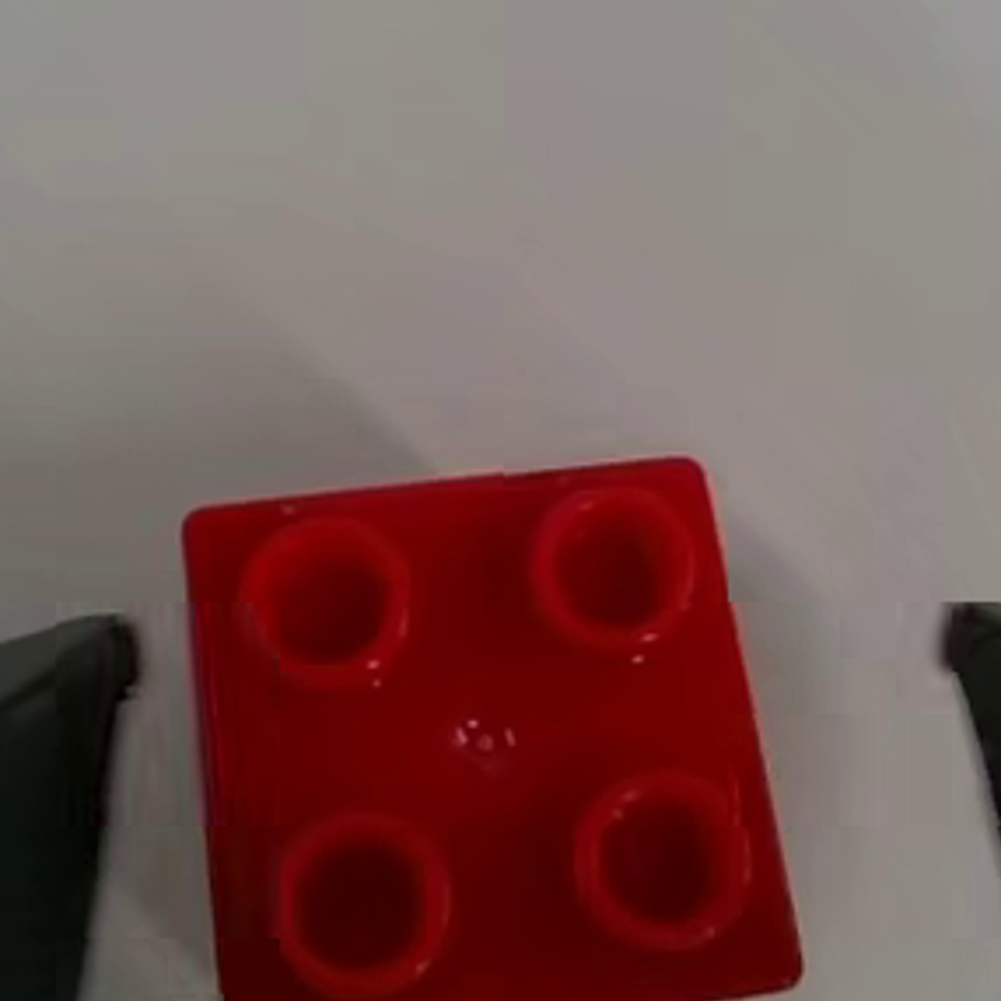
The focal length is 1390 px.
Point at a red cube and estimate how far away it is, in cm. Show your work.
Location: (488, 754)
Edges: (204, 796), (754, 711)
Span in pixels = sqrt((754 - 204)**2 + (796 - 711)**2) = 557 px
True span ~ 3.6 cm
Distance = focal length * true span / span in pixels = 1390 * 3.6 / 557 = 9.0 cm
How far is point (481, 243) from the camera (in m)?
0.129
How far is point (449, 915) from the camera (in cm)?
8.3
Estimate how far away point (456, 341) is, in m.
0.125
